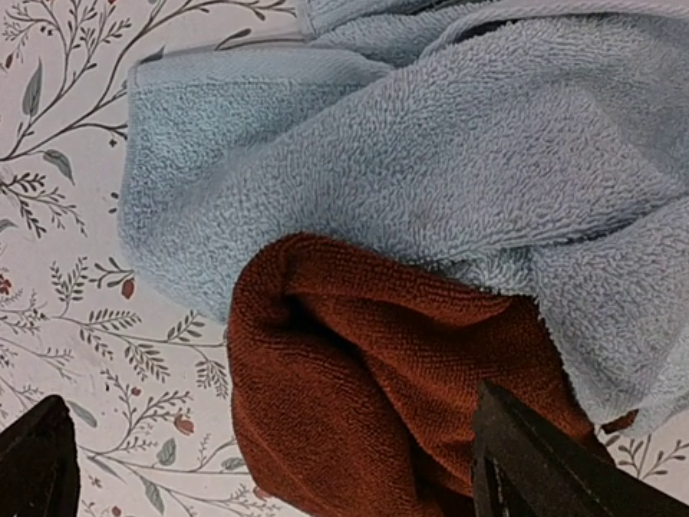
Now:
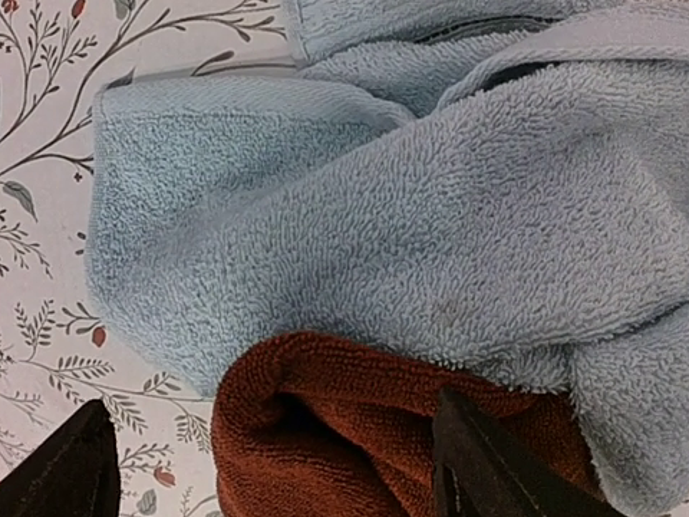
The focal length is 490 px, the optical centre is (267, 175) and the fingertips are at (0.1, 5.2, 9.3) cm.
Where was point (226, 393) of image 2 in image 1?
[241, 287]
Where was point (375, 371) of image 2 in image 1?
[363, 266]
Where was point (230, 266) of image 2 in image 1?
[245, 196]
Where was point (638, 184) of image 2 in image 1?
[590, 119]
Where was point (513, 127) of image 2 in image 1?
[475, 70]
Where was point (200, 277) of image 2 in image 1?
[220, 210]
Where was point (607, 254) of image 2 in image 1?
[560, 173]
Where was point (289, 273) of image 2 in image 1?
[293, 195]
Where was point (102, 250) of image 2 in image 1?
[134, 204]
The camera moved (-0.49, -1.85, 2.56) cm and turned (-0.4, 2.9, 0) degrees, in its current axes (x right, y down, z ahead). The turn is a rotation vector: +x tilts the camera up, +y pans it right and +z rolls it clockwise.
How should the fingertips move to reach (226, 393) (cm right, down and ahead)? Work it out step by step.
In image 1: (241, 287)
Lens distortion: too large to triangulate
Depth by eye ≈ 10.3 cm
Right of the camera ≈ -0.9 cm
Down from the camera ≈ 4.9 cm
Offset = (right, down, depth) - fingertips = (-0.9, 4.9, 10.3) - (0.1, 5.2, 9.3) = (-1.0, -0.3, 1.0) cm
Between the fingers? maybe
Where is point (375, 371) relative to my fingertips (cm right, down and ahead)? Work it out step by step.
In image 1: (363, 266)
Lens distortion: too large to triangulate
Depth by eye ≈ 9.4 cm
Right of the camera ≈ 2.2 cm
Down from the camera ≈ 4.1 cm
Offset = (right, down, depth) - fingertips = (2.2, 4.1, 9.4) - (0.1, 5.2, 9.3) = (2.1, -1.1, 0.1) cm
Between the fingers? maybe
